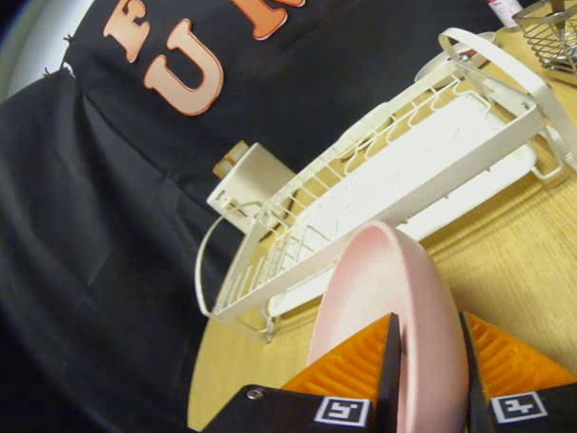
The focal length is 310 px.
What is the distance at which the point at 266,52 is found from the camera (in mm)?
747

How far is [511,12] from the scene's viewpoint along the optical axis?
362 mm

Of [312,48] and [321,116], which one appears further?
[321,116]

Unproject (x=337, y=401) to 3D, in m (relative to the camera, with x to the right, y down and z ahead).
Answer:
(0.007, 0.060, 0.074)

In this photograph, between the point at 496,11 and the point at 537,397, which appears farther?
the point at 496,11

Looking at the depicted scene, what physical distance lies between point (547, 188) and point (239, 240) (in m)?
1.03

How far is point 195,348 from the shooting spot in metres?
0.91

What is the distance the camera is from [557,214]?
154mm

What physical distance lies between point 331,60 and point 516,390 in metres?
0.82

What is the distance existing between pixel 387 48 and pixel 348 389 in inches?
31.25

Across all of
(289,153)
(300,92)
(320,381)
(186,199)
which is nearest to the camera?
(320,381)

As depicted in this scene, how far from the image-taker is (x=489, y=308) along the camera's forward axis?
0.16 m

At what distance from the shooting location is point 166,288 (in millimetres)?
948

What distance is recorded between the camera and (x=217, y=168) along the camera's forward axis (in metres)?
0.70

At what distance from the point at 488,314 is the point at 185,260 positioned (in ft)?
3.23

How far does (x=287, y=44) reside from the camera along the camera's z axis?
714 millimetres

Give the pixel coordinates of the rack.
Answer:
(392,188)

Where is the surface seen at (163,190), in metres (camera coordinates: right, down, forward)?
(-0.464, -0.091, 1.068)
